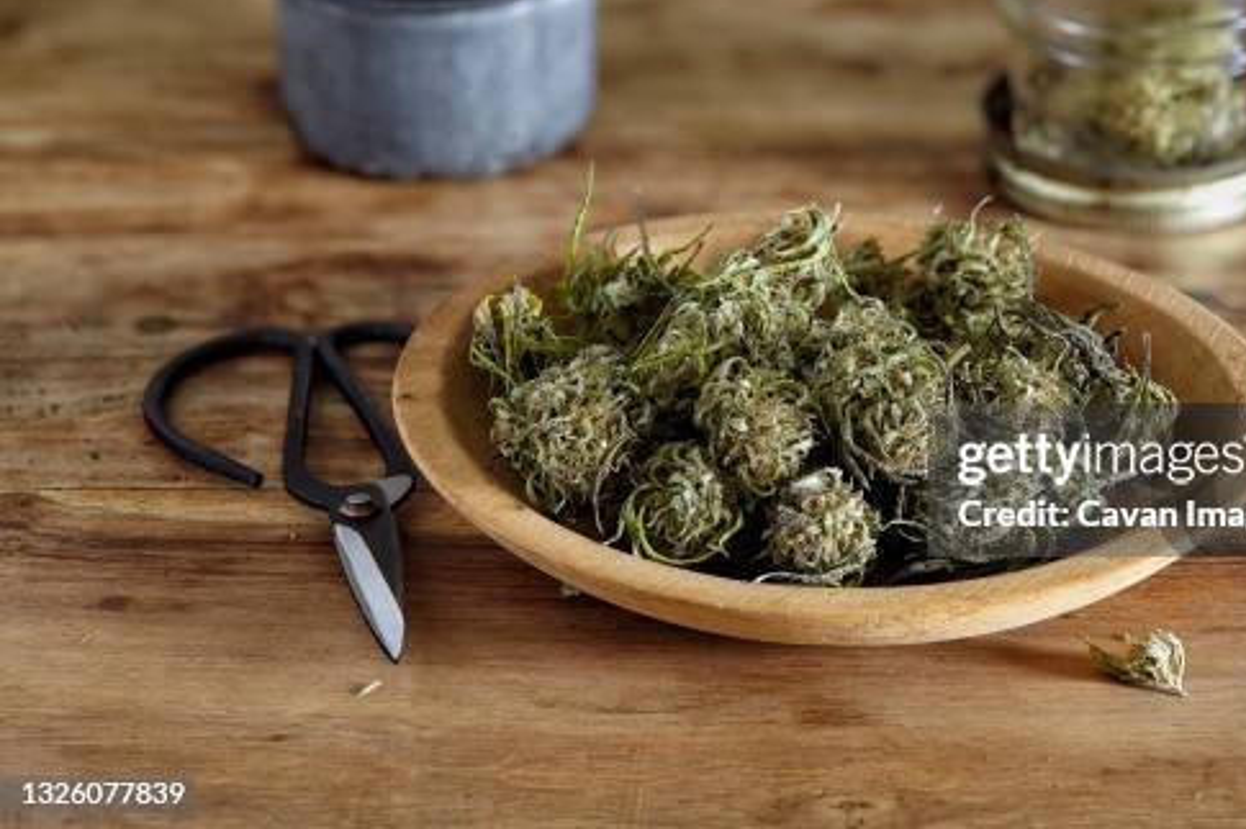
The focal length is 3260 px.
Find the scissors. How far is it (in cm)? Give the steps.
Location: (335, 501)
Edge pixels: (232, 332), (402, 653)
Apparent size = sqrt((402 - 232)**2 + (653 - 332)**2) = 363 px
Physical size ~ 7.7 cm
Distance from the camera = focal length * physical size / apparent size = 3260 * 7.7 / 363 = 69.2 cm
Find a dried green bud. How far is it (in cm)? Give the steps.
Location: (1149, 88)
Edge pixels: (1028, 109), (1234, 73)
Apparent size = sqrt((1234 - 1028)**2 + (109 - 73)**2) = 209 px
Physical size ~ 5.3 cm
Distance from the camera = focal length * physical size / apparent size = 3260 * 5.3 / 209 = 82.7 cm
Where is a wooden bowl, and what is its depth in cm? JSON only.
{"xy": [802, 606], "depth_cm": 62.9}
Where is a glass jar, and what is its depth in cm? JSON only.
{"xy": [1147, 57], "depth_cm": 82.7}
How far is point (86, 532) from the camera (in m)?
0.705
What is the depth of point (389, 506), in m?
0.692
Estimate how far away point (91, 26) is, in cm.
92.5
